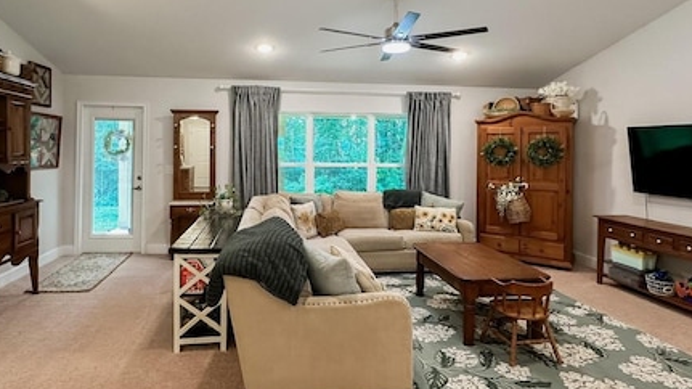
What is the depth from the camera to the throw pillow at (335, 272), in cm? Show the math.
Opposite edges: (304, 243), (360, 291)
Actual size parallel to the image plane ≈ 42.9 cm
Size in the image = sqrt((360 - 304)^2 + (291 - 243)^2) = 74 px
Focal length ≈ 420 px
Distance from the camera = focal length * actual size / size in the image = 420 * 42.9 / 74 = 243.5 cm
